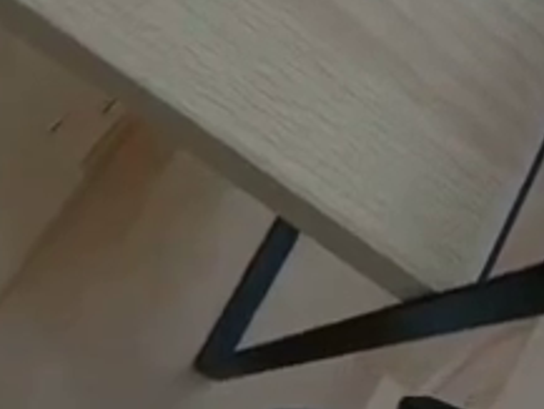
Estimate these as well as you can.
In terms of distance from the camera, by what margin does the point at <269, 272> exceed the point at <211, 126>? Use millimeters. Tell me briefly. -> 158 mm more distance.
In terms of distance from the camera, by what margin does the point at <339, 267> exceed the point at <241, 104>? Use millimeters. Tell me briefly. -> 168 mm more distance.
